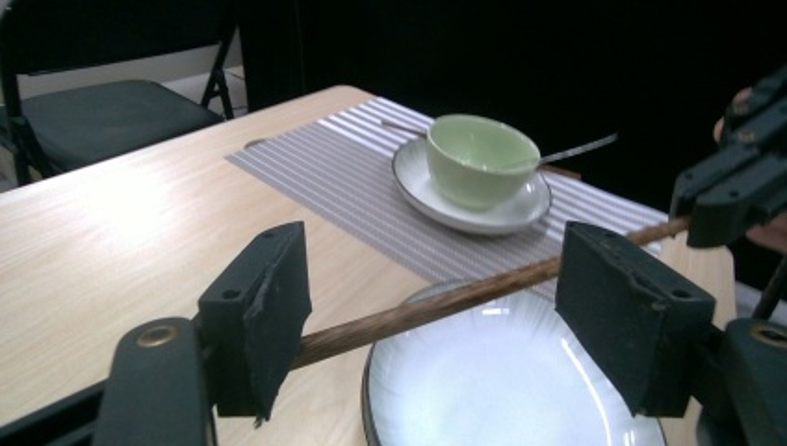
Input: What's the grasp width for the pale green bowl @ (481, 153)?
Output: 0.104 m
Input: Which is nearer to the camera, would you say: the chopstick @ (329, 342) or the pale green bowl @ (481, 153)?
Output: the chopstick
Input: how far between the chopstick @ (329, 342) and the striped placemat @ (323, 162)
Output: 0.408 m
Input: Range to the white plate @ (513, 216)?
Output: 0.435 m
